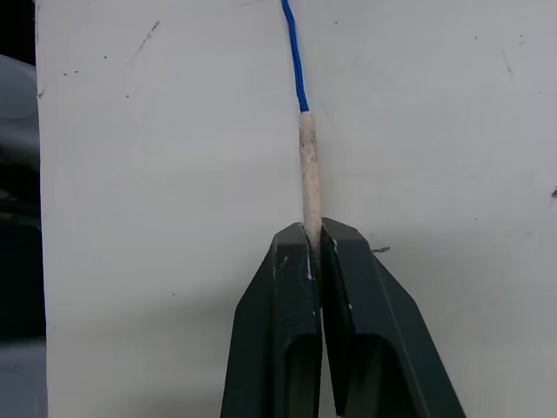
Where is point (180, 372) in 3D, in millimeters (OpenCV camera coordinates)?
(-27, 46, 94)

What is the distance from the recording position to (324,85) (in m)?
0.117

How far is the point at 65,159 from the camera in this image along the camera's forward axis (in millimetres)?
115

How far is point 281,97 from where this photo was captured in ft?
0.381

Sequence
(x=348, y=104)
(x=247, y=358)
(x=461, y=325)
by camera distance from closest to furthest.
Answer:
1. (x=247, y=358)
2. (x=461, y=325)
3. (x=348, y=104)

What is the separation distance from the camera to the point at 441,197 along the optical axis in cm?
10.6

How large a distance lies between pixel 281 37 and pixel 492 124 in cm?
7.9

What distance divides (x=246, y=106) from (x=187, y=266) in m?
0.056

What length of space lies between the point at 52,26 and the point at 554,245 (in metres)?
0.192

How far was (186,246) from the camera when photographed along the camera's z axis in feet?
0.344

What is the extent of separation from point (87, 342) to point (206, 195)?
0.055 m

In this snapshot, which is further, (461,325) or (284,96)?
(284,96)

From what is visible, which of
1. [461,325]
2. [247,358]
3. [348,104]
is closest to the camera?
[247,358]

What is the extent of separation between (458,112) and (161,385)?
0.125 meters

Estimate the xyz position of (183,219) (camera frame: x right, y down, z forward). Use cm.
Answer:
(-3.0, 0.4, 10.7)

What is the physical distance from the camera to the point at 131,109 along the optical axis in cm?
11.9

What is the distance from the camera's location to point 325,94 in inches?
4.57

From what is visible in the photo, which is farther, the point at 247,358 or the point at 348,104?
the point at 348,104

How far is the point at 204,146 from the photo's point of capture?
0.113 meters

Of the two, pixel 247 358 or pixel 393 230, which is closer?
pixel 247 358

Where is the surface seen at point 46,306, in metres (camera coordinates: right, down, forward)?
(-0.071, 0.031, 0.102)

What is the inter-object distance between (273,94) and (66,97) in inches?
2.97

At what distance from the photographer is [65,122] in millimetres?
119
